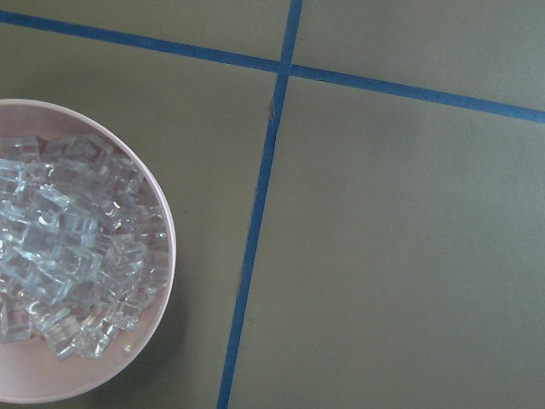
<question>Does point [133, 262] fall at a range of less than 160mm from the camera?
Options: No | Yes</question>
<answer>No</answer>
<question>Compute the depth of point [55, 339] in camera coordinates.
Options: 301mm | 151mm</question>
<answer>301mm</answer>
<question>Please give distance of point [289, 239] from point [215, 92].
Options: 70mm | 146mm | 304mm | 33mm</question>
<answer>146mm</answer>
<question>Give the 3D distance separating point [355, 63] and point [497, 106].
Options: 133mm | 242mm</question>
<answer>133mm</answer>
<question>Find the distance between point [355, 63] and the camera.
Options: 1161mm | 634mm | 2125mm | 347mm</question>
<answer>347mm</answer>
<question>Could you work out the distance between point [55, 339] and point [441, 106]?
Options: 372mm | 201mm | 108mm</question>
<answer>372mm</answer>
<question>What's the distance from my viewpoint to point [497, 106]?
Options: 350mm | 161mm</question>
<answer>350mm</answer>
<question>Estimate the distance from the camera to point [215, 92].
Options: 170mm | 83mm | 347mm</question>
<answer>347mm</answer>
